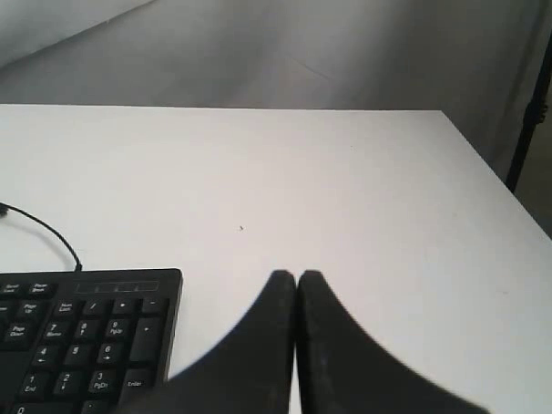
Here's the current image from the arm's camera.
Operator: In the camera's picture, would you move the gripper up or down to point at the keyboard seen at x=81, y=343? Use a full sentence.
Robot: In the gripper's camera frame, the direction toward the keyboard seen at x=81, y=343 is down.
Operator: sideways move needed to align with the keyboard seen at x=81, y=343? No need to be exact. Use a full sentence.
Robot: The TCP must translate sideways to align with the keyboard seen at x=81, y=343, by 133 mm to the left.
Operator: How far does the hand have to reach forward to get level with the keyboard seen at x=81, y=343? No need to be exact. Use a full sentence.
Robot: The remaining forward travel before the fingers are even with the keyboard seen at x=81, y=343 is 138 mm.
